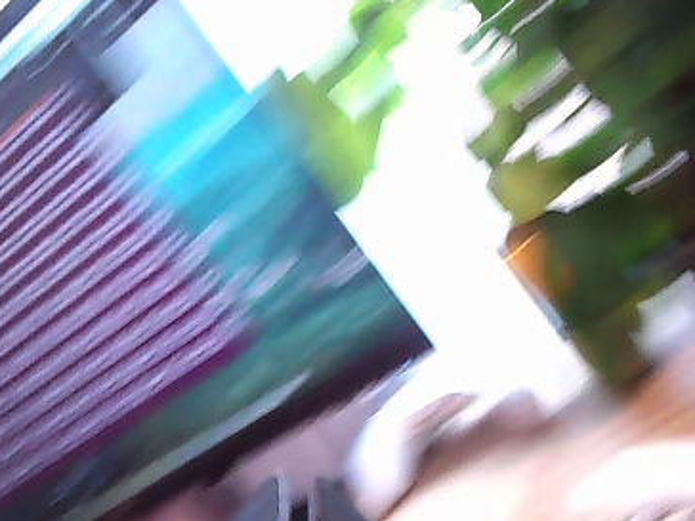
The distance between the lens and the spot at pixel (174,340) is 0.52 meters.
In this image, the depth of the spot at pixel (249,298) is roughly 0.50 meters.
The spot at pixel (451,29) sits 0.46 meters from the camera.
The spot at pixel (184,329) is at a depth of 0.51 meters.
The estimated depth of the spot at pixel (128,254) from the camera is 0.51 meters.
